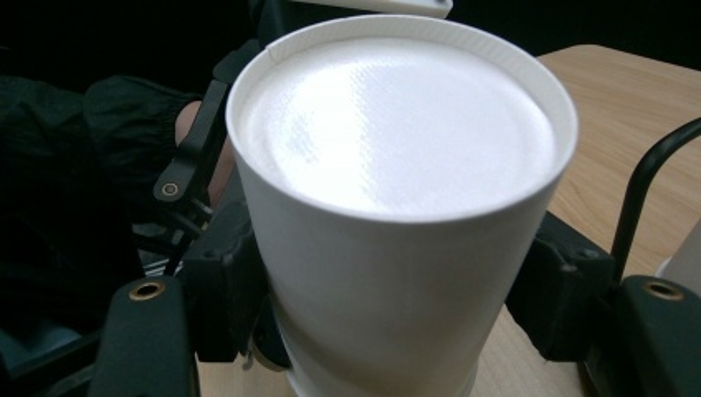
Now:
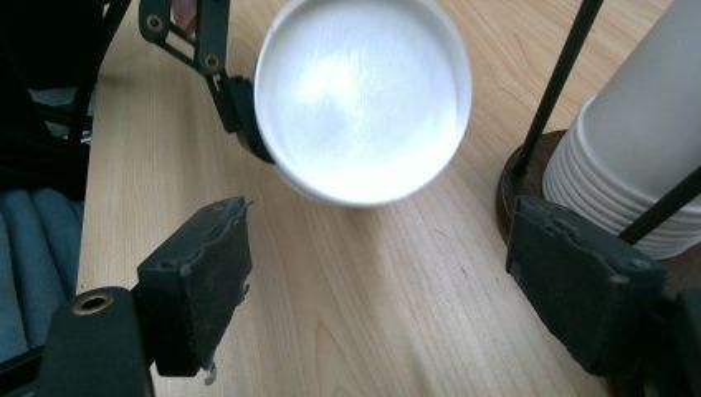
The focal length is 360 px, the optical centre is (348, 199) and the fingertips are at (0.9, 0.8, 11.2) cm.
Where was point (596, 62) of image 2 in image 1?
[665, 207]
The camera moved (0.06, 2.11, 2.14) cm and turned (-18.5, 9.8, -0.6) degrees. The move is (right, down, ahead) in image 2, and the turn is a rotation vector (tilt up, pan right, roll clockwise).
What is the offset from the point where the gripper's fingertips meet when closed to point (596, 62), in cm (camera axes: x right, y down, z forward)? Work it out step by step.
Same point in image 1: (665, 207)
Lens distortion: small, but the shift is too small to rely on once the turn is undone
Depth: about 27.2 cm
Right of the camera: about 18.9 cm
Down from the camera: about -10.5 cm
From the fingertips = (right, down, depth) - fingertips = (18.9, -10.5, 27.2) - (0.9, 0.8, 11.2) = (18.0, -11.3, 16.0) cm
Would closing now pinch that exact spot? no
